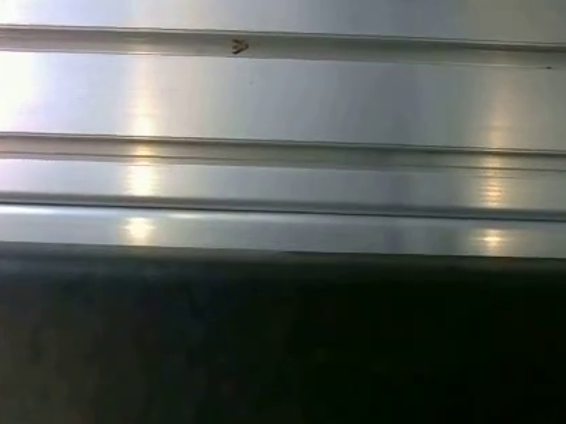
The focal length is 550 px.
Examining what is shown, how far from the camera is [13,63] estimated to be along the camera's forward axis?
204 mm

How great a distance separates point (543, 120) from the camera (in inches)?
7.91

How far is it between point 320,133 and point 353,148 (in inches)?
0.53

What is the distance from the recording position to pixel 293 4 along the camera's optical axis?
204 millimetres

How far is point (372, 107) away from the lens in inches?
7.96

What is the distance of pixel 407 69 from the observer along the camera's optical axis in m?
0.203

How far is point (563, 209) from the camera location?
197 mm

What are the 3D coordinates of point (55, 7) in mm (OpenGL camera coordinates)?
(-85, 77, -204)

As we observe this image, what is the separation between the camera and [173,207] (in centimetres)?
19.9

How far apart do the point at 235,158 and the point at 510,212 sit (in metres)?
0.102

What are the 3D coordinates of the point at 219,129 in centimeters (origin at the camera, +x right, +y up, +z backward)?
(-2.4, 3.0, -20.2)

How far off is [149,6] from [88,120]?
48mm

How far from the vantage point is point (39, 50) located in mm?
204

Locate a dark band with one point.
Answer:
(293,389)

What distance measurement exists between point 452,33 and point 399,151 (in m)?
0.049
